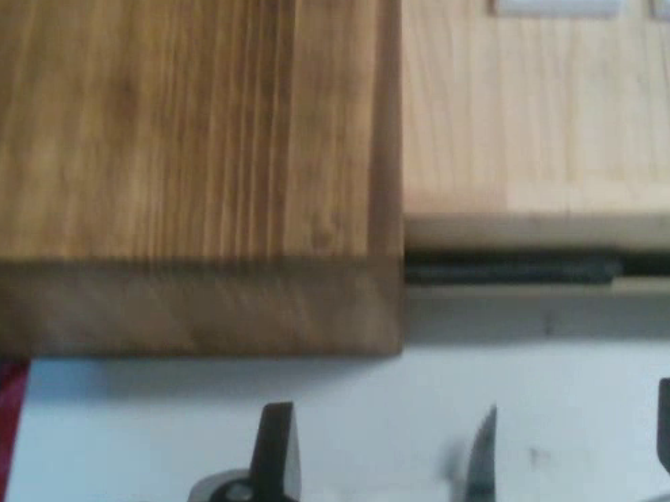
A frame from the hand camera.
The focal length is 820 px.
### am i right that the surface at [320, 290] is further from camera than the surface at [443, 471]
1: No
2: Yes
1: No

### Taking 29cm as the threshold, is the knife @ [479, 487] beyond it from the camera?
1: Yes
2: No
1: Yes

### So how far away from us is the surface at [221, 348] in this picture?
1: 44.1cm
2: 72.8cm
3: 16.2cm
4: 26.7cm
1: 44.1cm

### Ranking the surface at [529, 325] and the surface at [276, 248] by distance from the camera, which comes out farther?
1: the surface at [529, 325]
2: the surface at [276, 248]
1: the surface at [529, 325]

